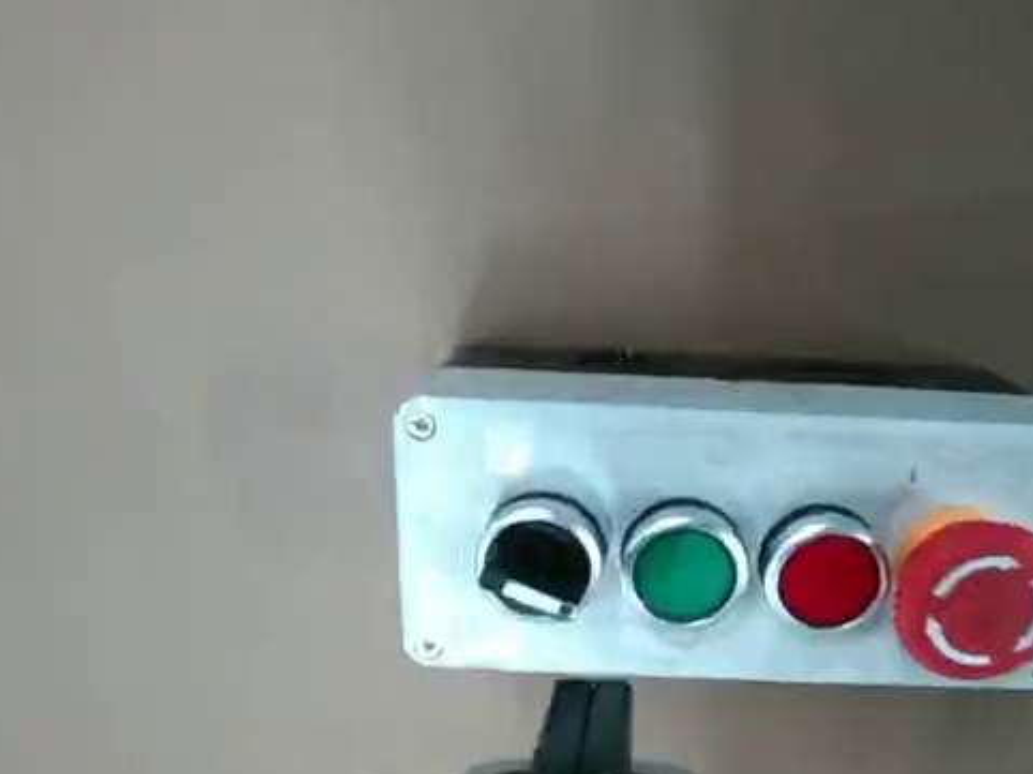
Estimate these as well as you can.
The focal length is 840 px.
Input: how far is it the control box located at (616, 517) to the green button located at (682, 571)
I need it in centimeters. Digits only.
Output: 2.0
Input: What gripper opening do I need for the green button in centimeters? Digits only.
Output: 2.4
